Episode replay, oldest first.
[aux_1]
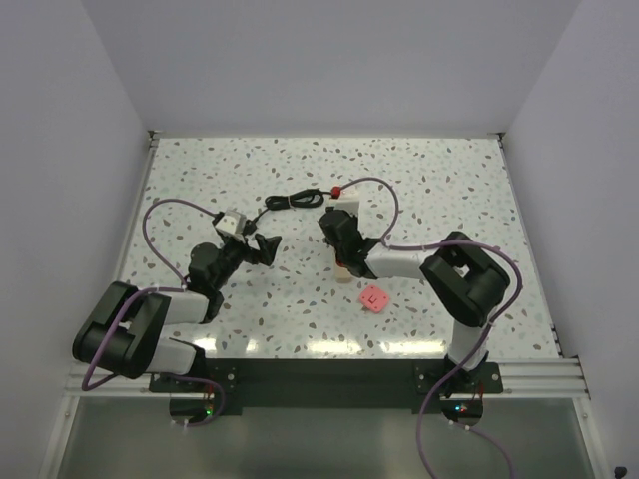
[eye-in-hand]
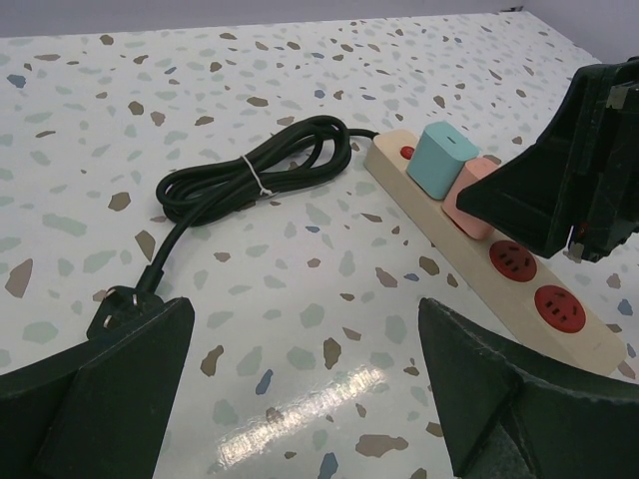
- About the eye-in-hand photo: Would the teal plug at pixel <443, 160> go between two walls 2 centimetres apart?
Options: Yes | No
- No
